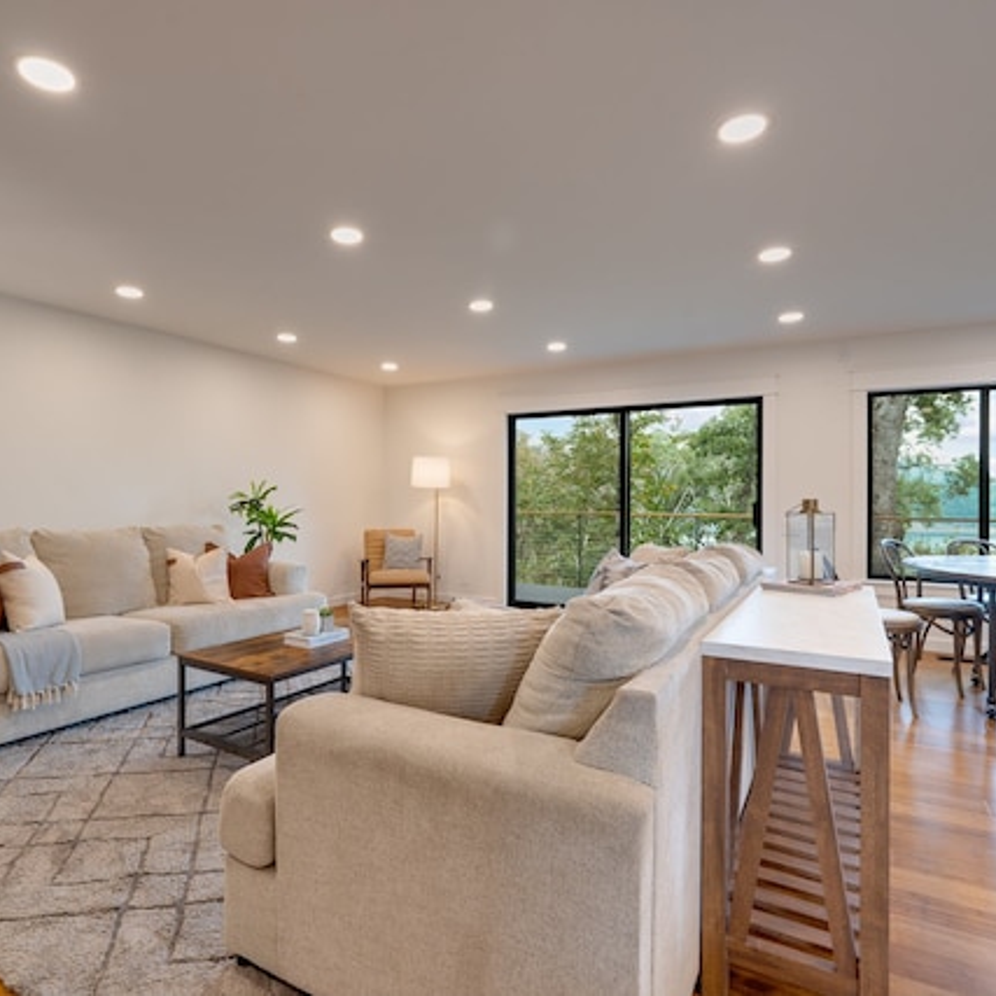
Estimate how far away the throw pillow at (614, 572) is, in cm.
347.2
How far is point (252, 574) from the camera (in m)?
4.500
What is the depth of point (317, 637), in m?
3.308
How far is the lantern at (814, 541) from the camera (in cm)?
253.9
